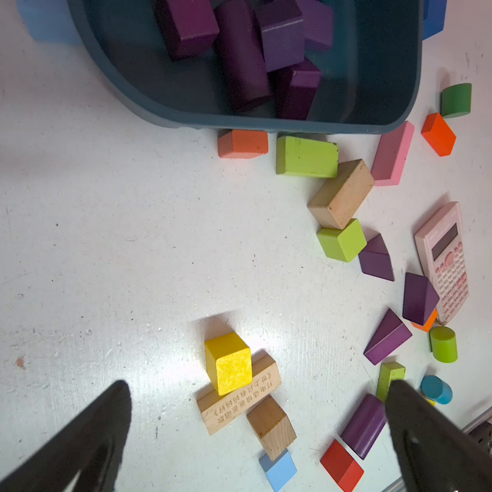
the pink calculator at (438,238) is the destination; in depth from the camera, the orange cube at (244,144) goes farther
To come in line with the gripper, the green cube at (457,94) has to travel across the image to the left.
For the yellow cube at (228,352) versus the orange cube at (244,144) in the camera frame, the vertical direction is down.
